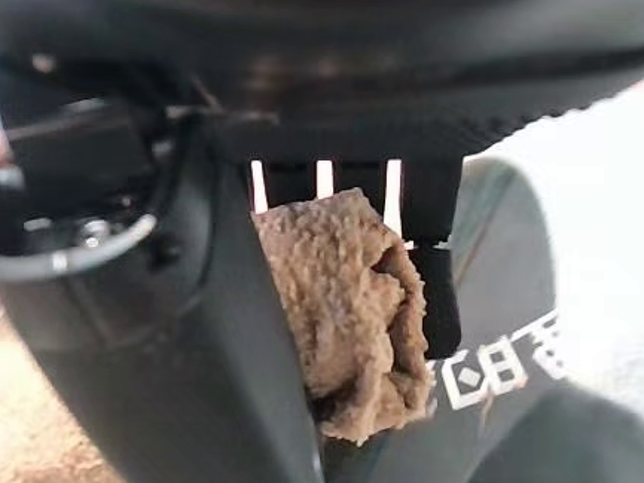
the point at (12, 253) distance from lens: 2.1 in.
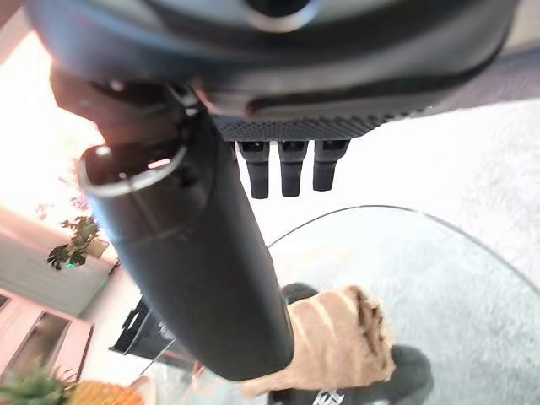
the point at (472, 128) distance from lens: 28.6 in.
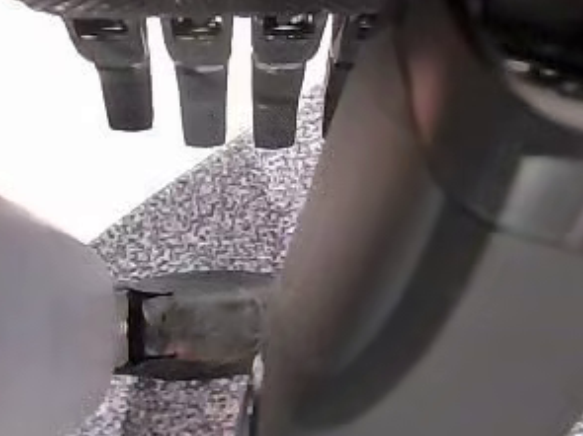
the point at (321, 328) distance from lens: 2.8 in.
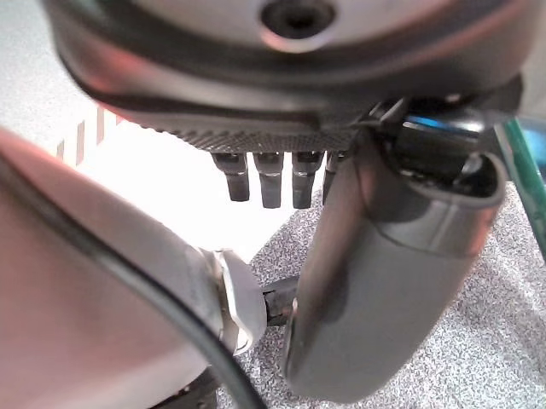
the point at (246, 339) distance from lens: 7.4 in.
